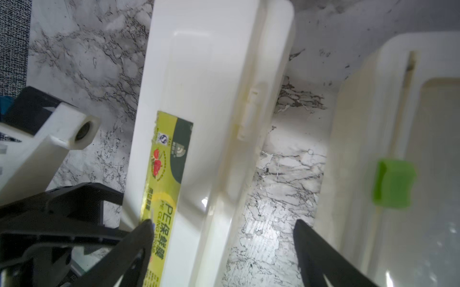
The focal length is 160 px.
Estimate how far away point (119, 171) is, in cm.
25.8
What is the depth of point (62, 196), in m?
0.139
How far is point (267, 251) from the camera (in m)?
0.182
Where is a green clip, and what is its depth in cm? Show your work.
Position in the image: (394, 183)
Edge pixels: (389, 207), (398, 160)
Span in the image = √((398 − 389)² + (207 − 160)²) = 48 px
Actual span ≈ 2.2 cm
Distance = focal length × actual span ÷ span in the image = 160 × 2.2 ÷ 48 = 7.3 cm
